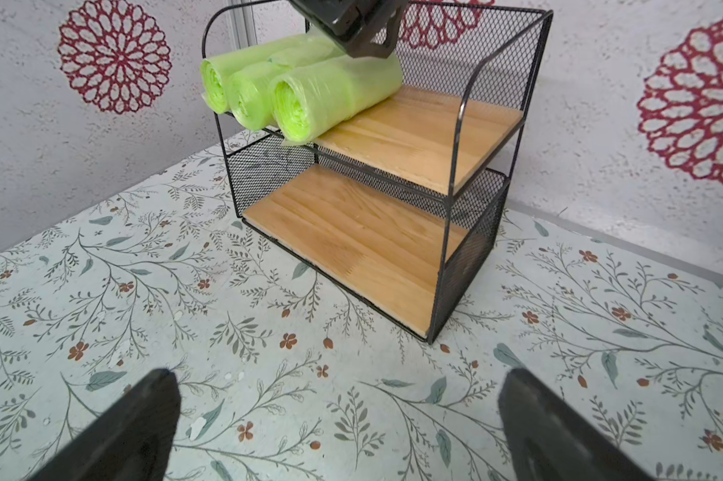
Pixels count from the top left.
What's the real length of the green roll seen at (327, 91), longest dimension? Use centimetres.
approximately 13.9 cm
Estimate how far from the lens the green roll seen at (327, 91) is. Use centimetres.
approximately 30.2 cm
